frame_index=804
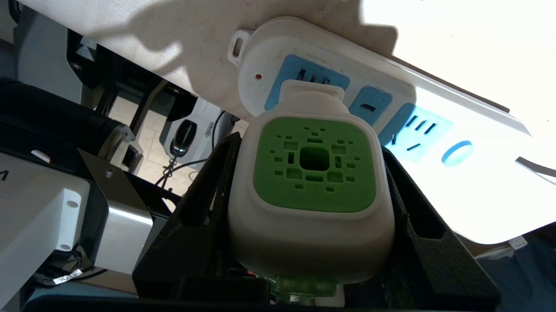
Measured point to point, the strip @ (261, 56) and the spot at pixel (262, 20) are 1.8 cm apart.
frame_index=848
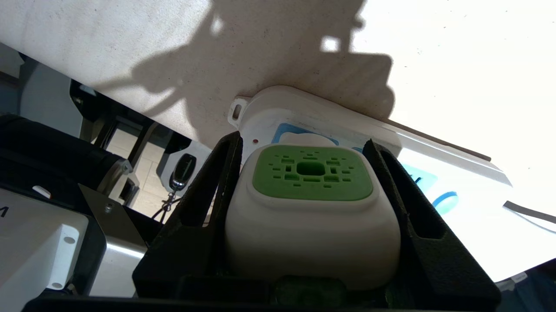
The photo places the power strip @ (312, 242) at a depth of 7.3 cm.
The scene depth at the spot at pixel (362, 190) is 8.3 cm.
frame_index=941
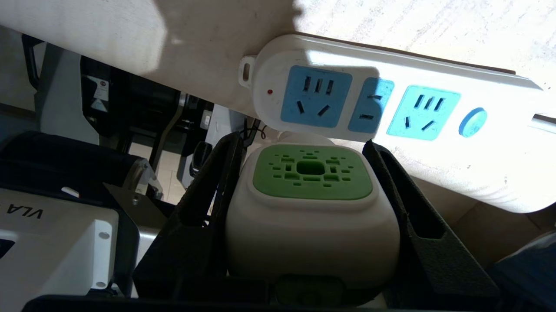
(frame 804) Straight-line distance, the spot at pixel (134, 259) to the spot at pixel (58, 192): 12.7 cm.
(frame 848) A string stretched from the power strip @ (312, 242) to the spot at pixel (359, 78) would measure 11.9 cm.
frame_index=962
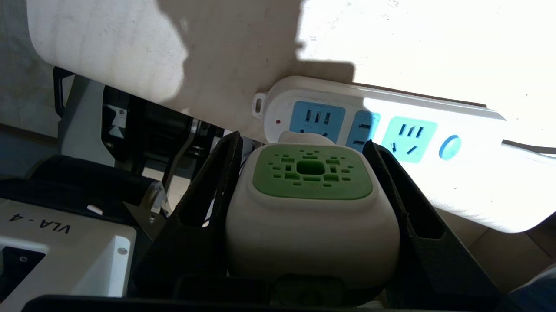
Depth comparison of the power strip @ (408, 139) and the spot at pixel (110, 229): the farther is the spot at pixel (110, 229).
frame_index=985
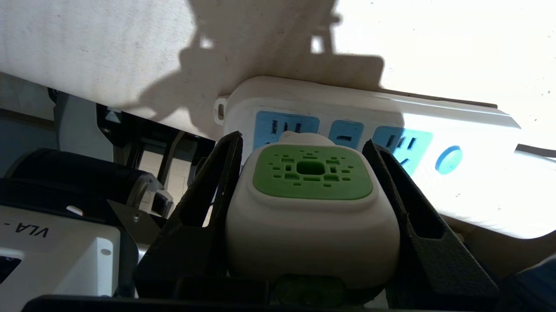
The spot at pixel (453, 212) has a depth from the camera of 24.1 cm.
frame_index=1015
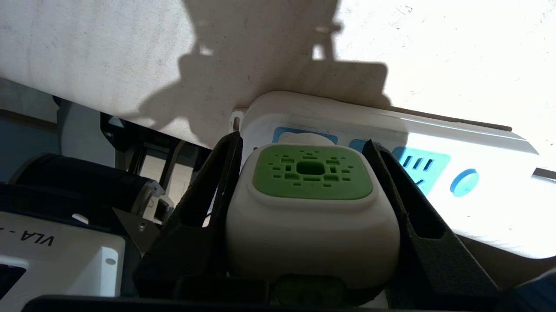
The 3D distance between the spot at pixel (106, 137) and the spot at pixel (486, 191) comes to 83.0 cm.
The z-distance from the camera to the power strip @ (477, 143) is 16.3 cm.
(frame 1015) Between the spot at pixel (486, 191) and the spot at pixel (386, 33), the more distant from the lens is the spot at pixel (486, 191).
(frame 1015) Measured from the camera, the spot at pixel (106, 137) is 75.6 cm away.
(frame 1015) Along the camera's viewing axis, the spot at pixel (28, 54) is 16.5 cm out.
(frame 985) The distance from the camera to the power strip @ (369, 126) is 16.0 cm.
